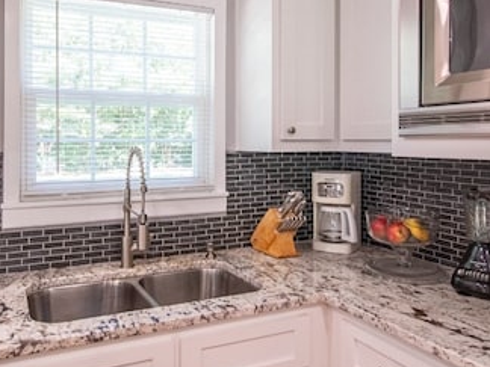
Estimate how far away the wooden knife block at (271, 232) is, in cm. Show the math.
Opposite edges: (274, 207), (274, 258)
Physical size ≈ 22.5 cm
Size in pixels = 258 - 207 = 51 px
Focal length ≈ 450 px
Depth = focal length · physical size / size in pixels = 450 · 22.5 / 51 = 198.5 cm
